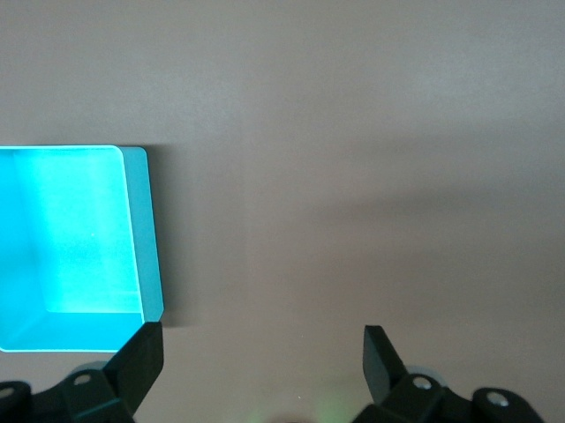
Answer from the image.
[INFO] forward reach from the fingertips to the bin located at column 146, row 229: 38.6cm
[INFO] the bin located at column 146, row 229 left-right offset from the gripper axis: Left: 21.3cm
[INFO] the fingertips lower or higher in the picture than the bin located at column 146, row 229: Lower
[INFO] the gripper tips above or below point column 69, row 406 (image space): Above
